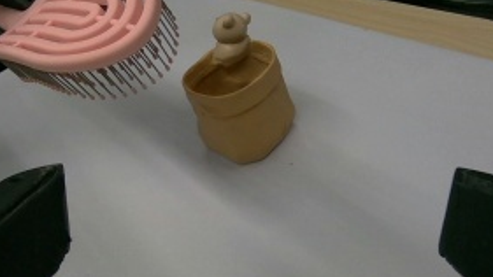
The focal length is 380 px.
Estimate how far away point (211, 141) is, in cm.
31.8
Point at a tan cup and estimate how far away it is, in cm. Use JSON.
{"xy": [241, 100], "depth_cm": 27.4}
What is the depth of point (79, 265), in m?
0.294
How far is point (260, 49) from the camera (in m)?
0.311
